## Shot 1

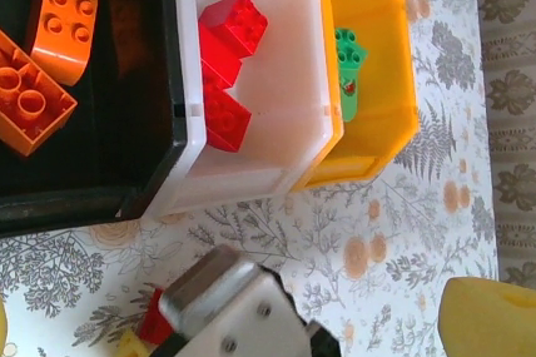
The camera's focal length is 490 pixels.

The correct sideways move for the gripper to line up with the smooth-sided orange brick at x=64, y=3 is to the left.
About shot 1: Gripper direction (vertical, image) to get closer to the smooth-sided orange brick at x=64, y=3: up.
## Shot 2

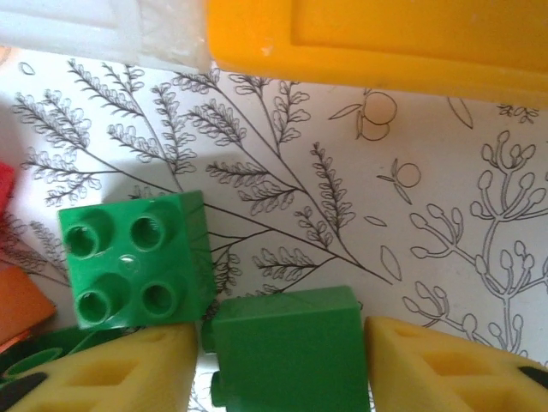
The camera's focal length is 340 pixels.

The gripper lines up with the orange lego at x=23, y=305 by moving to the left.
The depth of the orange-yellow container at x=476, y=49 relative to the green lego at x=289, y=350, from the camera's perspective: closer.
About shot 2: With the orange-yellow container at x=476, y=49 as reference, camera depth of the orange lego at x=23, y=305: farther.
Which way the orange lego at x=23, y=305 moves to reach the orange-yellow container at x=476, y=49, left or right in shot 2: right.
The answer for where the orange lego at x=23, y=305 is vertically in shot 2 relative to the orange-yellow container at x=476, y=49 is down.
